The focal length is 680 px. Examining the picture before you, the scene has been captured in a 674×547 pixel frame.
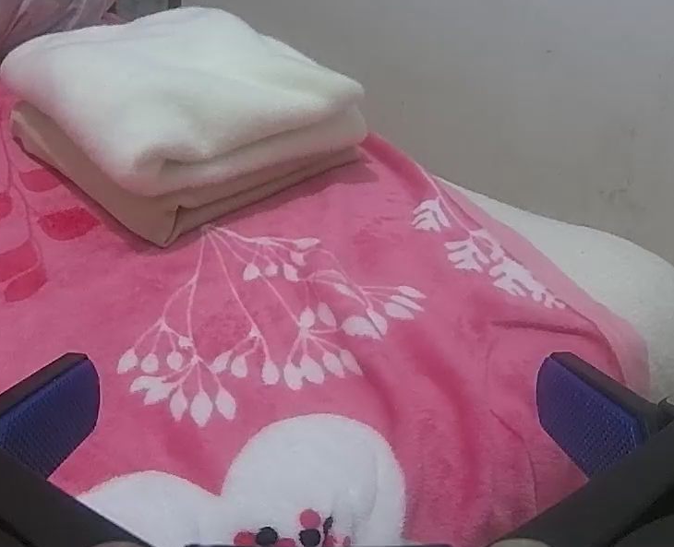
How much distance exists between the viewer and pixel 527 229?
53.5 cm

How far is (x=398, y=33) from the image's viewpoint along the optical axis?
1.459 meters

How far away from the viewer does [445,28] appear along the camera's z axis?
1363 millimetres

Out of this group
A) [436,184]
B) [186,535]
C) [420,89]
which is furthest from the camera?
[420,89]

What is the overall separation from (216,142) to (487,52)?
0.990 m

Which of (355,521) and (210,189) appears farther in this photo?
(210,189)

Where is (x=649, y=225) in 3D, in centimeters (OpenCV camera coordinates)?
(58.1, -7.8, 118.9)

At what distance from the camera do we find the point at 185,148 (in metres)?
0.453

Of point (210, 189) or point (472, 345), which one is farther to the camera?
point (210, 189)

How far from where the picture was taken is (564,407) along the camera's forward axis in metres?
0.130

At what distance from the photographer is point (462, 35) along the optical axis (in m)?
1.339

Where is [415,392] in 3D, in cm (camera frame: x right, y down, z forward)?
(4.2, 6.5, 37.1)

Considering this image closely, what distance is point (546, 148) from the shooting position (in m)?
1.295

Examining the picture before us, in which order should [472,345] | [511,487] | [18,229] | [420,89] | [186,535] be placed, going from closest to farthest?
[186,535] < [511,487] < [472,345] < [18,229] < [420,89]

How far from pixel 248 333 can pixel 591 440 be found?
30.6 centimetres

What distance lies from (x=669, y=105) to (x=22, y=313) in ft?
3.536

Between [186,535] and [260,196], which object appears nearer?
[186,535]

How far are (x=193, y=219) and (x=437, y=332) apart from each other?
19.6cm

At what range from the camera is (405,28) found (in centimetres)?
143.7

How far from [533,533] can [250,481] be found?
0.265 meters

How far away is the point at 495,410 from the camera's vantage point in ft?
1.224

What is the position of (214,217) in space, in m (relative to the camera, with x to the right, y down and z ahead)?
(-0.091, -0.041, 0.507)

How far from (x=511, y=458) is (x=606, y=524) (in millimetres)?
304
